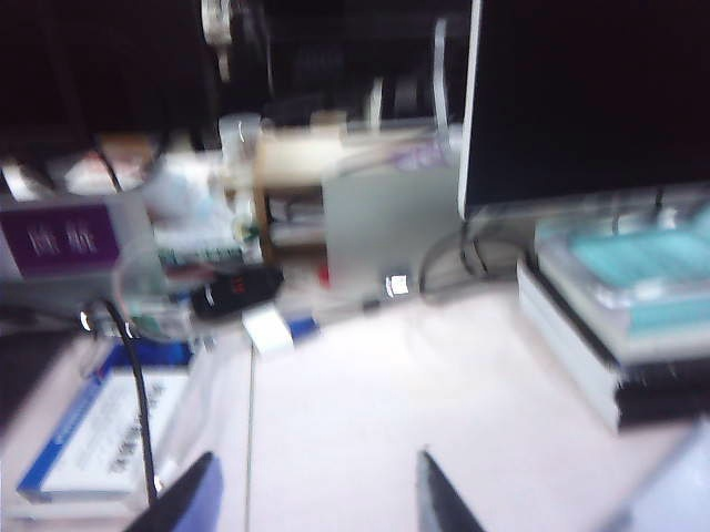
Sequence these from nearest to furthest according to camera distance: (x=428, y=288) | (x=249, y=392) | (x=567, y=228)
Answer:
(x=249, y=392)
(x=567, y=228)
(x=428, y=288)

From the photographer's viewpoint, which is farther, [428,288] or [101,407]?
[428,288]

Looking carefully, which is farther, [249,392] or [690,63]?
[249,392]

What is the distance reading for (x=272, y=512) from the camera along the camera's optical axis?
38.4 cm

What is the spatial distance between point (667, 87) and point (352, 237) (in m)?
0.346

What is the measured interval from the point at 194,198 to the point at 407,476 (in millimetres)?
444

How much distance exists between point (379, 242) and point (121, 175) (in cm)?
33.0

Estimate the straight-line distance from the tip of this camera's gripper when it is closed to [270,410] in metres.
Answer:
0.400

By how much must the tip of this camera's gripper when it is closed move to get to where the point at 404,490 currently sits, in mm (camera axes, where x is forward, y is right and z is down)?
(304, 41, 138)

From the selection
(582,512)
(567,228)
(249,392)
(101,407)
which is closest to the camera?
(582,512)

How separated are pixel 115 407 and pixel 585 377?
1.419 feet

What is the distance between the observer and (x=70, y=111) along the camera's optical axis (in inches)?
21.12

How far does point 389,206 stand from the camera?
594 millimetres

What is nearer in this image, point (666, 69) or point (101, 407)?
point (666, 69)

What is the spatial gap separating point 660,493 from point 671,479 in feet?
0.066

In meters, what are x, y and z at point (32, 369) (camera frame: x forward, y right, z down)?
(0.526, -0.345, 0.106)

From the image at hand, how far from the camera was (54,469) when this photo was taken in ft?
1.287

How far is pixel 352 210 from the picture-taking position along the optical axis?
0.592m

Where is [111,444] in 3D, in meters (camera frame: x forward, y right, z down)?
(0.413, -0.206, 0.145)

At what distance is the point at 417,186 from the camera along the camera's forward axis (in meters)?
0.585

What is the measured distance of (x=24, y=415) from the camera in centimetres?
47.5

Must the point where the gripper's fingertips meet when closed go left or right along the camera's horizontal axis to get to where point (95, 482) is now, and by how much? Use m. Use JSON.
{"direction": "left", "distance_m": 0.193}

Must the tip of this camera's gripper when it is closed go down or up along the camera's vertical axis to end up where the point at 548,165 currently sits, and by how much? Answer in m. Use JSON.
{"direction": "up", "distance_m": 0.124}

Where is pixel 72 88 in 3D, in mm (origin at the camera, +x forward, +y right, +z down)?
(525, -303, -186)

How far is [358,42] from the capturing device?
667 mm

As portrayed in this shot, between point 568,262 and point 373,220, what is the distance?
222 mm

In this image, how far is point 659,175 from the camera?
0.449 meters
